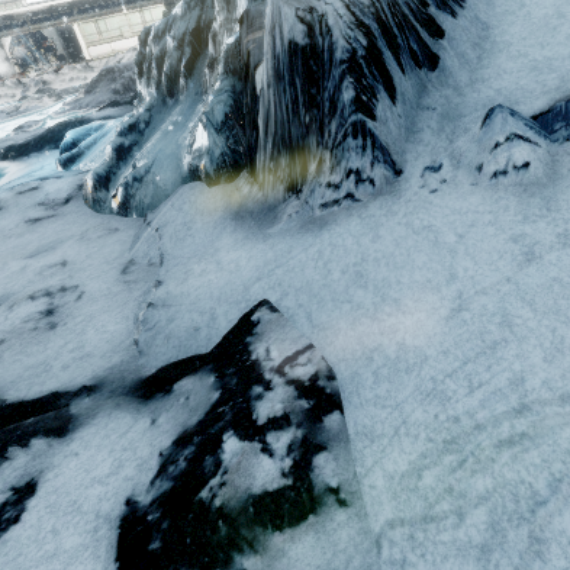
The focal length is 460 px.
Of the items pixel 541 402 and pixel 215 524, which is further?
pixel 215 524

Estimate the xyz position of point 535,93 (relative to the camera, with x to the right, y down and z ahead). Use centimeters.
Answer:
(265, -203, 467)

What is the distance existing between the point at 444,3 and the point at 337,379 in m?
5.09

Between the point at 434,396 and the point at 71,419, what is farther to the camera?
the point at 71,419

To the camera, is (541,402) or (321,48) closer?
(541,402)

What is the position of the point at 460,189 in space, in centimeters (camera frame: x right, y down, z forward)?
(173, -95, 444)

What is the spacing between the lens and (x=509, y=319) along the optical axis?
3367mm

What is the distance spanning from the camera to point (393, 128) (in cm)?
508

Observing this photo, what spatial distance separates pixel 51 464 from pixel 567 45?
261 inches

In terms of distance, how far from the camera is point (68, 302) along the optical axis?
6.67 metres

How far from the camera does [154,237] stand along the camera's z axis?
7.65m

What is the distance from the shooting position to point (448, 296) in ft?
12.4

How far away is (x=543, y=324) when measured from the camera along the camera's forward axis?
3.20 metres

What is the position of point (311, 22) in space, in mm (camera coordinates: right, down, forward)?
(309, -3079, 5188)

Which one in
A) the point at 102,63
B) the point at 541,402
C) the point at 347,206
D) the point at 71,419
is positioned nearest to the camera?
the point at 541,402

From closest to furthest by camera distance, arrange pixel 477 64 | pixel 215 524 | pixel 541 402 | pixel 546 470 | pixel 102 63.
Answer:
1. pixel 546 470
2. pixel 541 402
3. pixel 215 524
4. pixel 477 64
5. pixel 102 63

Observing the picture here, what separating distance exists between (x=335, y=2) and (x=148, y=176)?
16.6ft

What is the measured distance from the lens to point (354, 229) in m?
4.82

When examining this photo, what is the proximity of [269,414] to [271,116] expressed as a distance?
4.16 metres

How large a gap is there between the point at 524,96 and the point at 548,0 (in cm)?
196

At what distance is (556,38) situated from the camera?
508 centimetres

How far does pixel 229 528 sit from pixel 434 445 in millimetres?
1422

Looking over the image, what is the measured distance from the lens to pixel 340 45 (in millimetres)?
5064
